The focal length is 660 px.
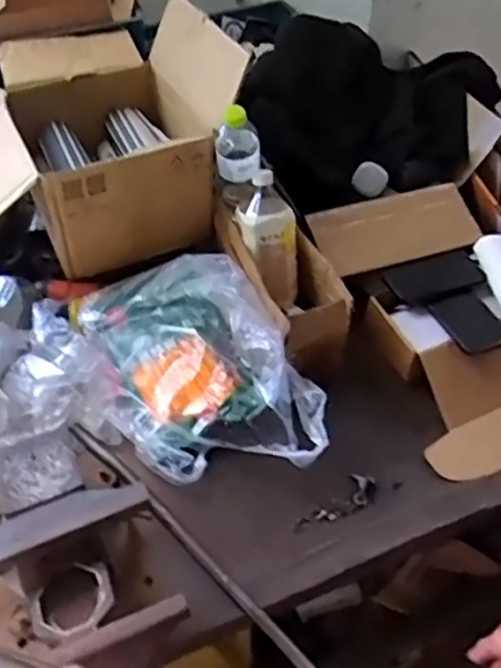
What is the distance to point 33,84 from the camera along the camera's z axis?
1.11m

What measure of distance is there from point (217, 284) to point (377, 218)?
0.34 meters

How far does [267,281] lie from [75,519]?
492mm

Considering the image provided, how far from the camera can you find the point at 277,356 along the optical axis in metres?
0.92

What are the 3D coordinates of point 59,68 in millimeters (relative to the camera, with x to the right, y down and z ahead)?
(-346, -481, 1144)

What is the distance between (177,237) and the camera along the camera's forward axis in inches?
42.64

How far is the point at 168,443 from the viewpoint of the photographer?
87.2 cm

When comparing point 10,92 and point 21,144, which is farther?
point 10,92

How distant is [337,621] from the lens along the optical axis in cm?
136.5

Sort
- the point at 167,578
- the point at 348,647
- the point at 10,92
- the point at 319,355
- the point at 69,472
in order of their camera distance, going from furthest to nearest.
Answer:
the point at 348,647
the point at 10,92
the point at 319,355
the point at 167,578
the point at 69,472

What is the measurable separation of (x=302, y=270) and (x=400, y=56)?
0.81 m

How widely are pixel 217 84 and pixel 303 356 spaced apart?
43.9cm

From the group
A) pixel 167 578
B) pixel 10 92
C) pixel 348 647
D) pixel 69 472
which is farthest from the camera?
pixel 348 647

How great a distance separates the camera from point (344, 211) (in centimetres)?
110.7

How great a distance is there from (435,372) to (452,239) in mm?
280

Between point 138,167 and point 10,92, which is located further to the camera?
point 10,92

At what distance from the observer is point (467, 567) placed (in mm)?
1373

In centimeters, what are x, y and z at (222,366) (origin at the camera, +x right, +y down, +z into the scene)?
(-4.0, 4.4, 94.1)

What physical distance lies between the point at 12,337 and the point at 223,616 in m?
0.50

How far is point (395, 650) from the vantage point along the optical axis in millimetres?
1369

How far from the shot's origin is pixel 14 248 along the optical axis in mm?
1164

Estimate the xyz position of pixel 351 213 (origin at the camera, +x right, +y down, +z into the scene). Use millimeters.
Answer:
(171, -206, 1110)

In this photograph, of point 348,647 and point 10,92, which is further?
point 348,647
